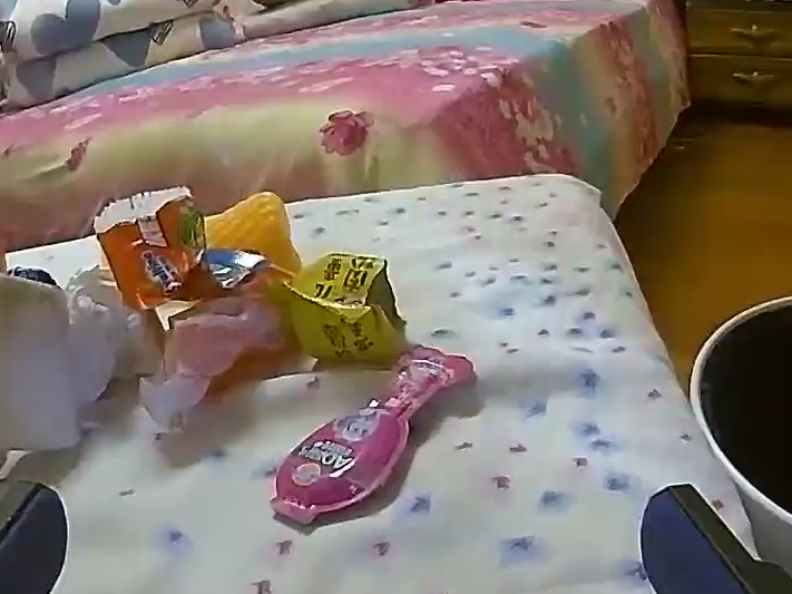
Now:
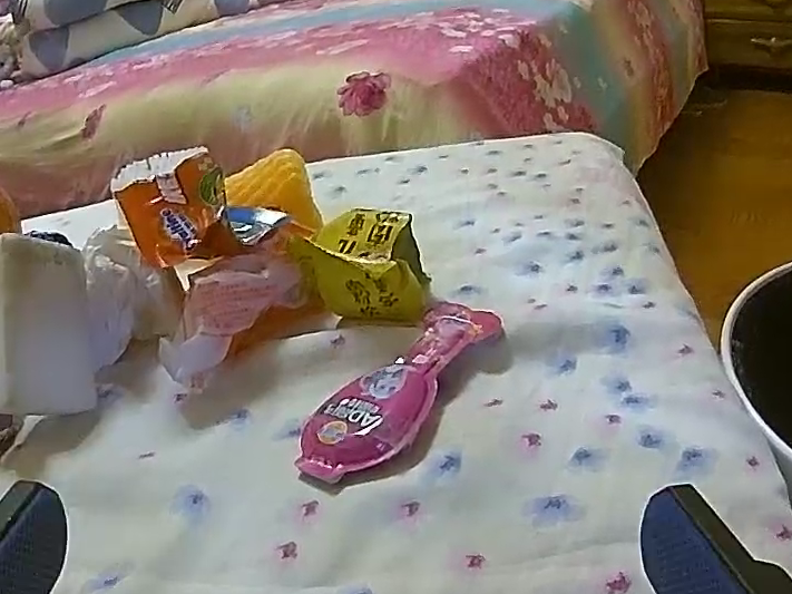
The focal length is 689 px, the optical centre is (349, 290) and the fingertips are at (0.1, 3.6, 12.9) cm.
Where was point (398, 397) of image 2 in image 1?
[370, 440]
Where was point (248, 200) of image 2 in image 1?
[228, 241]
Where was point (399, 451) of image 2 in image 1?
[370, 493]
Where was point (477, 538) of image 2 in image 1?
[446, 578]
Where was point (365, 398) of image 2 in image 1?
[339, 440]
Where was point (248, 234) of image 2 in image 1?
[227, 277]
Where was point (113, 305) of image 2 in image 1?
[95, 344]
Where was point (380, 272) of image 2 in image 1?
[355, 317]
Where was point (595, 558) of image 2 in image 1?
out of view
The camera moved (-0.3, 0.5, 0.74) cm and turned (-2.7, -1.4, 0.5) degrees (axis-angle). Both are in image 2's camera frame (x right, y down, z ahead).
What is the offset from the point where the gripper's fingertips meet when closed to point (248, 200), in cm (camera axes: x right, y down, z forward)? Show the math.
Same point in image 1: (228, 241)
Lens distortion: small
Corrected for the turn = (228, 241) rotated by (2.7, 1.4, -0.5) degrees = (244, 209)
Shift in y = 209 - 200 = 9 px, too small to triangulate
Estimated depth ~ 37.4 cm
Right of the camera = (x - centre x) * depth / focal length = (248 - 349) * 37.4 / 689 = -5.5 cm
Down from the camera = (y - centre y) * depth / focal length = (200 - 290) * 37.4 / 689 = -4.9 cm
From the fingertips = (right, down, depth) - fingertips = (-5.5, -4.9, 37.4) - (0.1, 3.6, 12.9) = (-5.6, -8.5, 24.5) cm
If I closed now, would that point be between the fingertips? no
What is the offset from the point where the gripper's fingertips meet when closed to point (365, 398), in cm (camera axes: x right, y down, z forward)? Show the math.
Same point in image 1: (339, 440)
Lens distortion: small
Corrected for the turn = (339, 440) rotated by (2.7, 1.4, -0.5) degrees = (357, 406)
Shift in x = 357 - 365 = -8 px, too small to triangulate
Estimated depth ~ 25.6 cm
Right of the camera = (x - centre x) * depth / focal length = (365 - 349) * 25.6 / 689 = 0.6 cm
Down from the camera = (y - centre y) * depth / focal length = (398 - 290) * 25.6 / 689 = 4.0 cm
From the fingertips = (right, down, depth) - fingertips = (0.6, 4.0, 25.6) - (0.1, 3.6, 12.9) = (0.5, 0.4, 12.7) cm
If I closed now, would that point be between the fingertips? no
